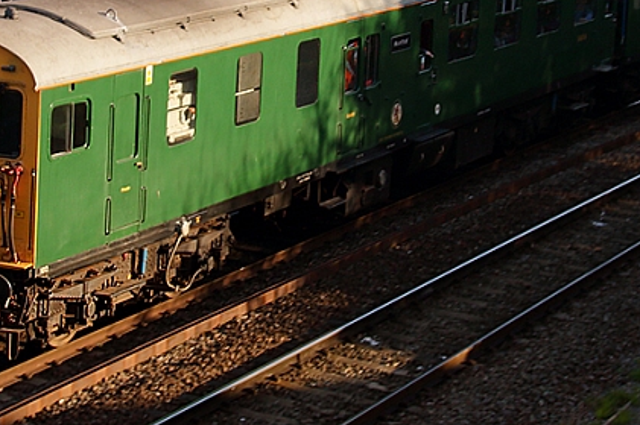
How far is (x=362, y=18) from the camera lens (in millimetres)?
15927

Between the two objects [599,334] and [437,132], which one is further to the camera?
[437,132]

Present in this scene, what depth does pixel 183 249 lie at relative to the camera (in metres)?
14.2

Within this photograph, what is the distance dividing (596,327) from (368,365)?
243 centimetres

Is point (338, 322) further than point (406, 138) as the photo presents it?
No

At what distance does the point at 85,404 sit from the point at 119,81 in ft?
9.45

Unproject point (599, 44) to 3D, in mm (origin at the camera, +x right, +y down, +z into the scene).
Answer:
(4456, -2673, 21401)

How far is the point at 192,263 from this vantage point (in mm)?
14908

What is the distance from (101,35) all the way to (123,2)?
103 centimetres

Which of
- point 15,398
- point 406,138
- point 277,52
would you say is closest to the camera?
point 15,398

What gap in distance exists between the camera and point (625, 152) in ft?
65.4

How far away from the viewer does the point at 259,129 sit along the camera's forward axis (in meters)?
14.5

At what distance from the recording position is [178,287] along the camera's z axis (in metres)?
14.4

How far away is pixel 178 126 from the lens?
43.8ft

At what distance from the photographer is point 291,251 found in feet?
51.4

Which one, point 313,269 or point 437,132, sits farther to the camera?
point 437,132

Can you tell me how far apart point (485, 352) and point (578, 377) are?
0.96m

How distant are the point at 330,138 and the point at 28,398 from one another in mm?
5368

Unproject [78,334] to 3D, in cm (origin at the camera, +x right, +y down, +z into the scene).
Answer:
(-228, 115, 1340)

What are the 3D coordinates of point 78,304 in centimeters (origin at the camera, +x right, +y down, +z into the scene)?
(-225, 85, 1319)

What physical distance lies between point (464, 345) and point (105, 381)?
3.32 metres

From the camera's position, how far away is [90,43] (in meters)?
12.3

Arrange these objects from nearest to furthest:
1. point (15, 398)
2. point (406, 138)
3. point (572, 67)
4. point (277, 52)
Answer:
point (15, 398), point (277, 52), point (406, 138), point (572, 67)
